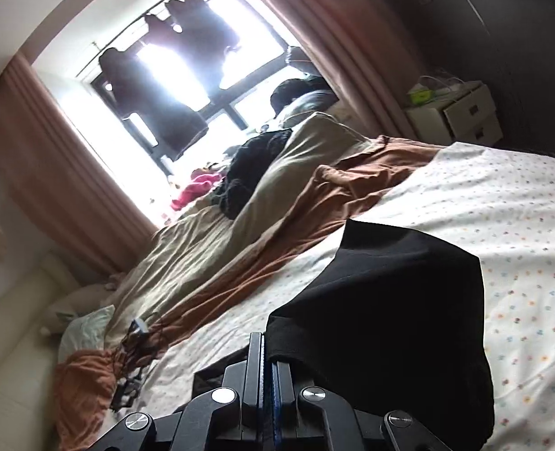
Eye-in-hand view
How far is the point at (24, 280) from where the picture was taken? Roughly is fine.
~1.1 metres.
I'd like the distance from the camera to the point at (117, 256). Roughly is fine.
~1.4 metres.
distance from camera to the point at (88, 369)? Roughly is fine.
~0.7 metres.
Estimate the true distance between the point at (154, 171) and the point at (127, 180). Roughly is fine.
~0.6 metres.
